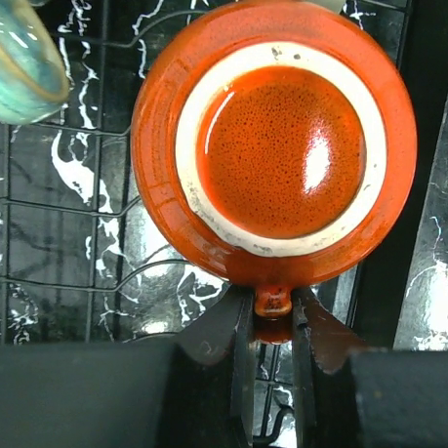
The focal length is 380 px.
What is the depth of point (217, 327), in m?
0.09
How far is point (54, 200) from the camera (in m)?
0.19
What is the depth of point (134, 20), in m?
0.17
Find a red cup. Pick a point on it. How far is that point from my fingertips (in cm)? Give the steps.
Where the fingertips would meet: pixel (275, 287), depth ≈ 14.9 cm
Red cup: pixel (279, 146), depth ≈ 9.0 cm
Ahead = object depth − fingertip depth = 9.0 − 14.9 = -5.9 cm
Right of the fingertips ≈ 0.2 cm
Down from the fingertips ≈ -4.1 cm
Total distance = √(ahead² + right² + down²) = √((-5.9)² + 0.2² + (-4.1)²) = 7.2 cm
